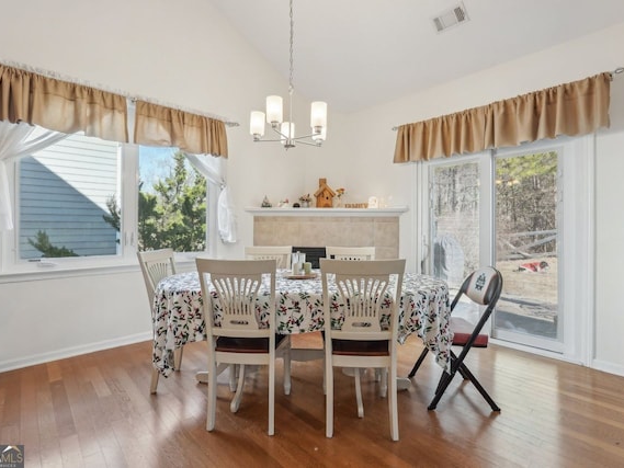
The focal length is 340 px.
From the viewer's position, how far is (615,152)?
2721mm

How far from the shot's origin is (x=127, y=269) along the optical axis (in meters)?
3.30

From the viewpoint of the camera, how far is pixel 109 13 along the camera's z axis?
312cm

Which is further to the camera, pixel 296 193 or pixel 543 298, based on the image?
pixel 296 193

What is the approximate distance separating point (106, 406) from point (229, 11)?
402 cm

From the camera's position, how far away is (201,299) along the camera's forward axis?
195 centimetres

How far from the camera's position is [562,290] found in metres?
3.08

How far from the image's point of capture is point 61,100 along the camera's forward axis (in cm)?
277

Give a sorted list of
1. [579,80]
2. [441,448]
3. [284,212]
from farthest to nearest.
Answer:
1. [284,212]
2. [579,80]
3. [441,448]

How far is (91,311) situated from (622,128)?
4.65 meters

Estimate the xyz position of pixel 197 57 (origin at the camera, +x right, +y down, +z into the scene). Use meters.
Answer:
(-1.25, -1.93, 3.75)

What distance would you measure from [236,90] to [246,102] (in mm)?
176

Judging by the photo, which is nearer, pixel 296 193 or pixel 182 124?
pixel 182 124

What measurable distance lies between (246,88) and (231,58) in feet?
1.16

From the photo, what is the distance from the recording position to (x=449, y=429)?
1946 millimetres

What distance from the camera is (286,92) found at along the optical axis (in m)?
4.61

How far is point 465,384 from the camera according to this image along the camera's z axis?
2.52 meters

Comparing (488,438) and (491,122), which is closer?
(488,438)

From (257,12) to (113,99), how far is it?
1.82 metres

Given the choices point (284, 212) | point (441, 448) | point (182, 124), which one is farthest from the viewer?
point (284, 212)

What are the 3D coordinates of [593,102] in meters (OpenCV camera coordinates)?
(2.18, -1.02, 2.71)

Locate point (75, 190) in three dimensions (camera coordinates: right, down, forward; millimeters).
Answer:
(-2139, -396, 3073)

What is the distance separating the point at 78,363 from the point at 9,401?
0.65m
